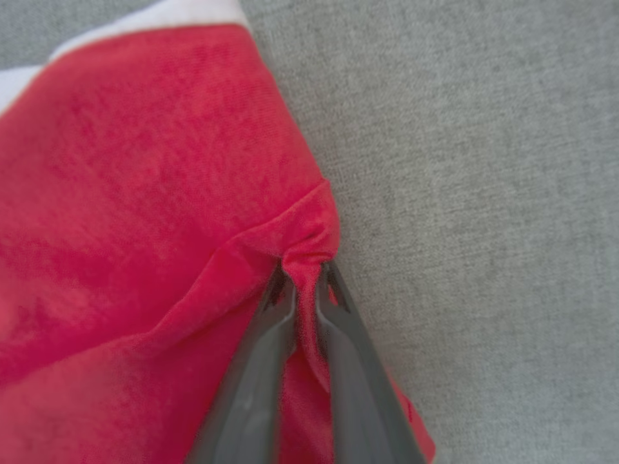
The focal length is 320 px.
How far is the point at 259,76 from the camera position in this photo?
95 millimetres

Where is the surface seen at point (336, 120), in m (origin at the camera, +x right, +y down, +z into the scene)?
(0.008, -0.034, 0.095)

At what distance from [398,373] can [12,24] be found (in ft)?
0.608

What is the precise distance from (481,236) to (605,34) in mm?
65

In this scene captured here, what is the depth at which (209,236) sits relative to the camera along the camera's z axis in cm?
10.7

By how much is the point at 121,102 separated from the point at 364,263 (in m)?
0.090

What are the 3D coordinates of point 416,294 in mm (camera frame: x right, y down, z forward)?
(34, 20, 99)

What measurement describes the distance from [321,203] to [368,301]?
0.035 m

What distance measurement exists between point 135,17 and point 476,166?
0.384 feet

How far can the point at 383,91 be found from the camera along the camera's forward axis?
0.303 ft

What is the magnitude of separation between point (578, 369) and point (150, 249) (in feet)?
0.461

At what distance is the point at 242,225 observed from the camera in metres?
0.104

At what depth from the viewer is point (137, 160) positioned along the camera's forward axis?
0.332 feet

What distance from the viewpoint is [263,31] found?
0.096 metres

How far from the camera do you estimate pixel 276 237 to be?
0.100 m

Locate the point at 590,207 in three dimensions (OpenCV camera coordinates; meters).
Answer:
(0.081, -0.007, 0.087)

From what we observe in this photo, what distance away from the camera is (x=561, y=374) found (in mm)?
96

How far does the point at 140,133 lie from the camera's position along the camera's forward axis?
0.100 m
